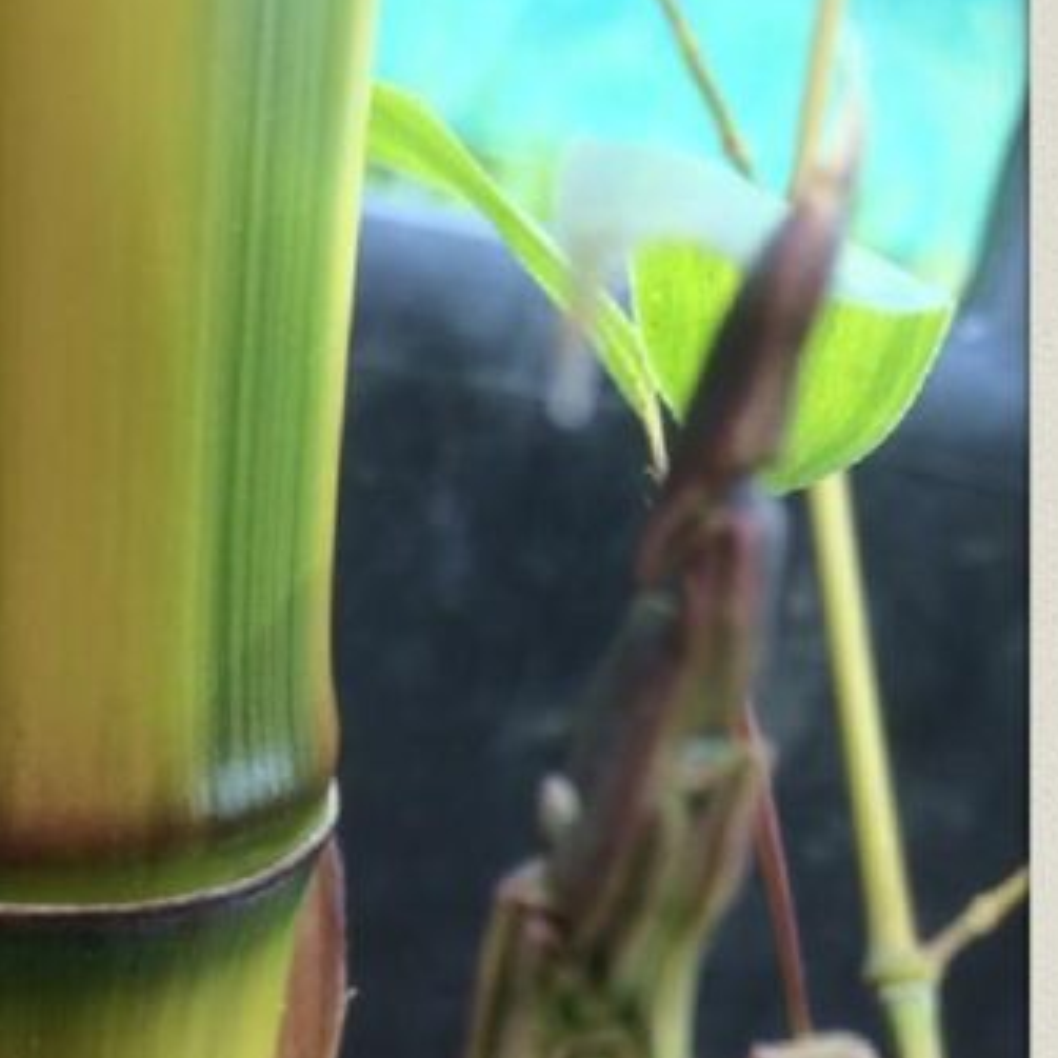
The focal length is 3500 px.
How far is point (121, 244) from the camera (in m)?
0.208
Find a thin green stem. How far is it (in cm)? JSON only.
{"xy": [882, 806], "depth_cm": 25.3}
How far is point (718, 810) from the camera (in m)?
0.191
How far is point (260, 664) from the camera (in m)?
0.217
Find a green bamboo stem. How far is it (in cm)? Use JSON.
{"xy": [4, 601], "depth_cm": 21.2}
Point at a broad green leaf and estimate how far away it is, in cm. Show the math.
Position in the image: (705, 273)
Opposite edges: (566, 165), (907, 405)
Size in the image = √((907 − 566)² + (405 − 165)²) = 417 px
Physical size ≈ 2.6 cm
Distance from the camera = focal length × physical size / size in the image = 3500 × 2.6 / 417 = 21.8 cm
